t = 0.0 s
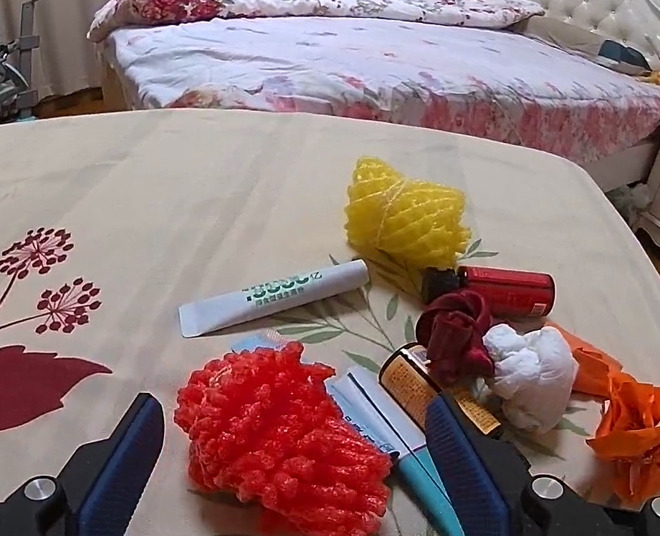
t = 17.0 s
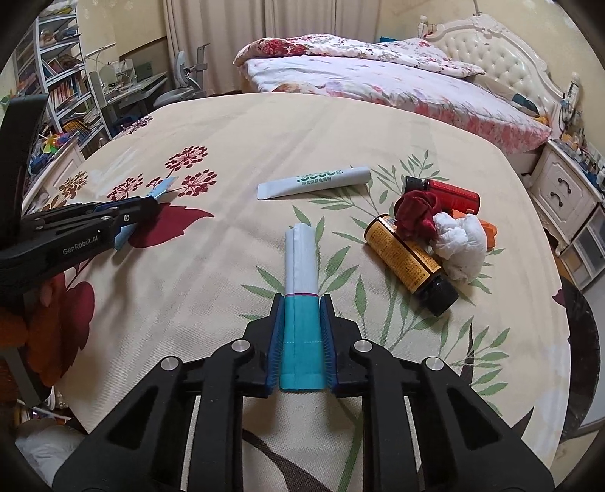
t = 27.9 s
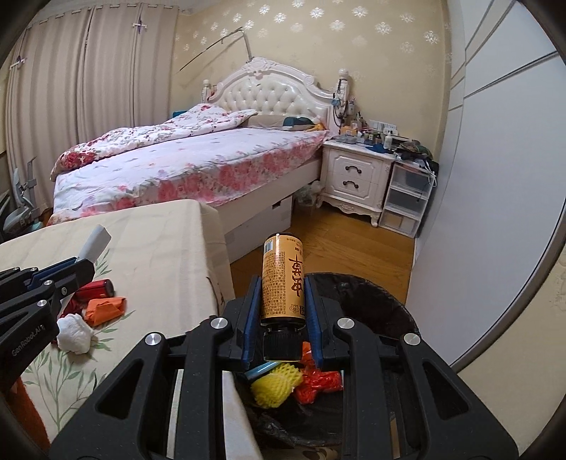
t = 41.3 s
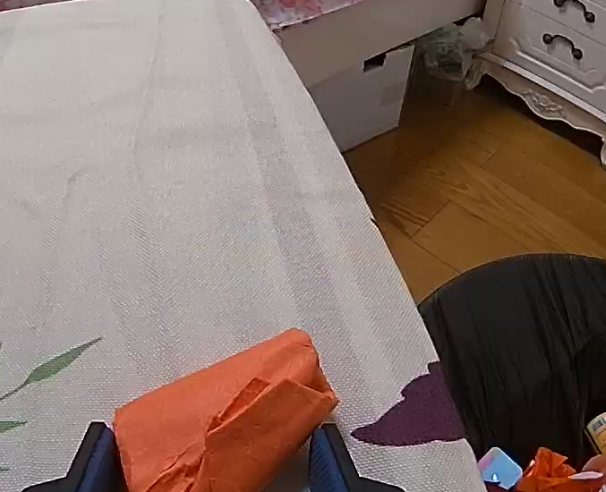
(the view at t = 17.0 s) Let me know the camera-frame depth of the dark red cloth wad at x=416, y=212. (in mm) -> roughly 120 millimetres
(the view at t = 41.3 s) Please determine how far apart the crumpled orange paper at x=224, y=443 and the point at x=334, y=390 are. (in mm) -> roughly 41 millimetres
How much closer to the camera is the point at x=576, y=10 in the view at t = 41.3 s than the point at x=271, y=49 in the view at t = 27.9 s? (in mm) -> 460 millimetres
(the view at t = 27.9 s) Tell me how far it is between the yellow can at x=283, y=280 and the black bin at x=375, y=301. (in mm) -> roughly 275 millimetres
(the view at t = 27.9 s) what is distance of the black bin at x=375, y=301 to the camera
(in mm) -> roughly 321 millimetres
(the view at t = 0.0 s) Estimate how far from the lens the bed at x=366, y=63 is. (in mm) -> roughly 693 millimetres
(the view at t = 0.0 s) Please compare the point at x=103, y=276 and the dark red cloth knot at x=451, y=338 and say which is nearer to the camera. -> the dark red cloth knot at x=451, y=338
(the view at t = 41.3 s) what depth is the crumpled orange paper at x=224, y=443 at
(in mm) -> roughly 105 millimetres
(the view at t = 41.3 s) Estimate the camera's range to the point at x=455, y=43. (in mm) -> roughly 1352 millimetres
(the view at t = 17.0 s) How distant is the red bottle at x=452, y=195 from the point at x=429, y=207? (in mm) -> roughly 56 millimetres
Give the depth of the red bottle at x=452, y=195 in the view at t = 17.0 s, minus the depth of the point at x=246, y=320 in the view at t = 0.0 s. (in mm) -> -48 millimetres
